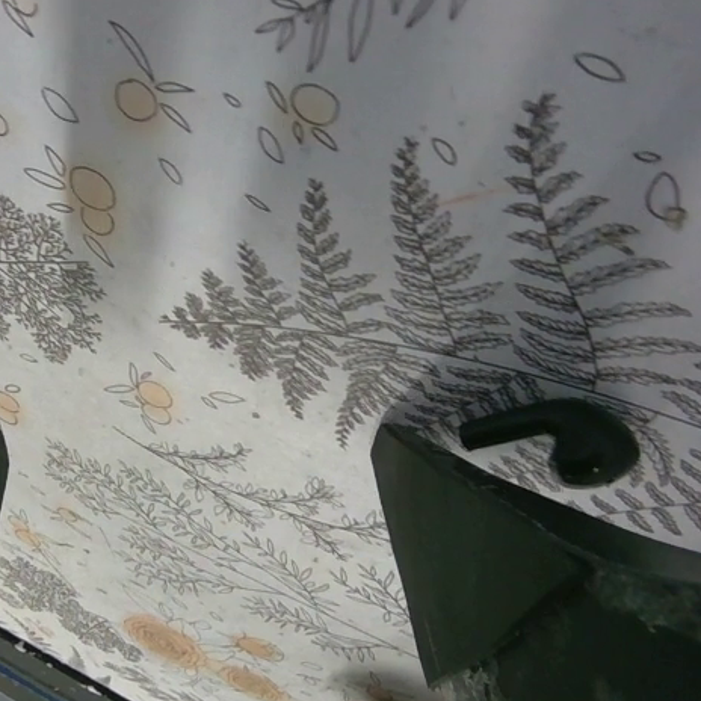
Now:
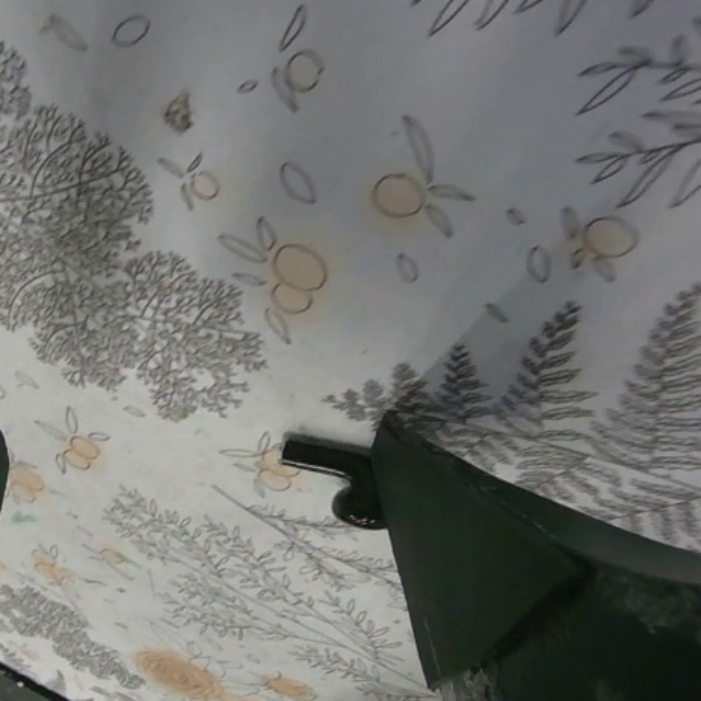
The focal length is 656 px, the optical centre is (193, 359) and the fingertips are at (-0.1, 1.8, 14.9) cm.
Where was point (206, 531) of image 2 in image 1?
[126, 477]
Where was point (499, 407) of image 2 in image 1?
[301, 304]
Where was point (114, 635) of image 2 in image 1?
[99, 602]
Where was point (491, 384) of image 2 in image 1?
[285, 280]
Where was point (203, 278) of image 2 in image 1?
[28, 214]
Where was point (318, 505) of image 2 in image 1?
[200, 436]
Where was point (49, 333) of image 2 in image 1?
out of view
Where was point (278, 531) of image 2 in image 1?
[180, 469]
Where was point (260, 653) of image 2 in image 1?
[219, 609]
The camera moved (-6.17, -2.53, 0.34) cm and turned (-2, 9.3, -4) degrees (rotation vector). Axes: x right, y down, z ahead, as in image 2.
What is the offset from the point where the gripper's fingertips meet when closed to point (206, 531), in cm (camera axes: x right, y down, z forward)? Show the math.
Same point in image 1: (126, 477)
Lens distortion: small
Without the rotation = (126, 477) rotated by (2, -9.3, 4) degrees = (9, 448)
Parallax in x = 9 - 206 = -197 px
Pixels from centre = 9 - 193 = -184 px
Depth = (focal length × move right - pixels from centre × move ahead) / parallax = (656 × (-6.17) - (-184) × 0.34) / (-197) = (-4047.52 - (-62.56)) / (-197) = -3984.96 / (-197) = 20.2 cm
Right of the camera = (x - centre x) × depth / focal length = (206 - 193) × 20.2 / 656 = 0.4 cm
Down from the camera = (y - centre y) × depth / focal length = (531 - 359) × 20.2 / 656 = 5.3 cm
From the fingertips = (right, down, depth) - fingertips = (0.4, 5.3, 20.2) - (-0.1, 1.8, 14.9) = (0.5, 3.5, 5.3) cm
Would the fingertips close on that exact spot? no
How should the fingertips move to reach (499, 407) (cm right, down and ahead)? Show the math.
Same point in image 1: (301, 304)
Lens distortion: small
Without the rotation = (301, 304) rotated by (2, -9.3, 4) degrees = (198, 286)
Parallax in x = 198 - 499 = -301 px
Pixels from centre = 198 - 193 = 5 px
Depth = (focal length × move right - pixels from centre × move ahead) / parallax = (656 × (-6.17) - 5 × 0.34) / (-301) = (-4047.52 - 1.7) / (-301) = -4049.22 / (-301) = 13.5 cm
Right of the camera = (x - centre x) × depth / focal length = (499 - 193) × 13.5 / 656 = 6.3 cm
Down from the camera = (y - centre y) × depth / focal length = (407 - 359) × 13.5 / 656 = 1.0 cm
From the fingertips = (right, down, depth) - fingertips = (6.3, 1.0, 13.5) - (-0.1, 1.8, 14.9) = (6.4, -0.8, -1.4) cm
Would the fingertips close on that exact spot? no
